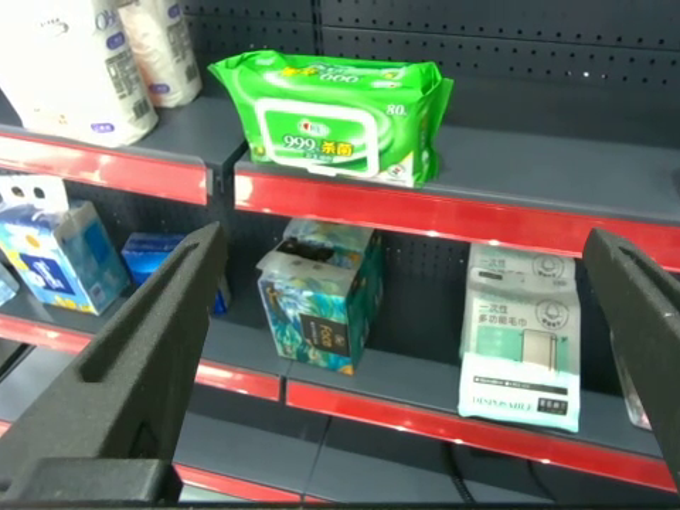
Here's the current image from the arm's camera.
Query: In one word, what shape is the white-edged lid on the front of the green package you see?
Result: Rectangular
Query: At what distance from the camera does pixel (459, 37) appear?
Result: 61.3 cm
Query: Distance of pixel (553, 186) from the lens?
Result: 43.5 cm
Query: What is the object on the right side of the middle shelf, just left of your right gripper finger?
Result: It is a pale green and white package of disposable towels.
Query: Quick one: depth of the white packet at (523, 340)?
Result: 68.1 cm
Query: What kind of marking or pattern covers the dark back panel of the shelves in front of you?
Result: The dark back panel is covered with rows of small holes.
